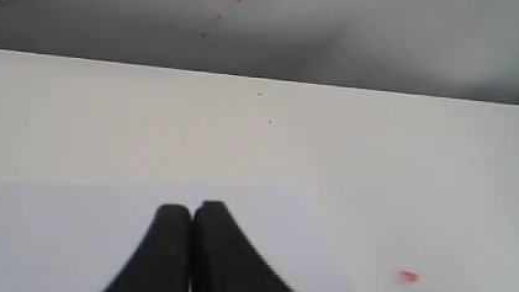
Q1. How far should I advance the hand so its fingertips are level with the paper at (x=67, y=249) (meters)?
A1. 0.300 m

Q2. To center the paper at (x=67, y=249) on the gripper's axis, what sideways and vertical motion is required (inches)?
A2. 3.7 in left, 7.6 in down

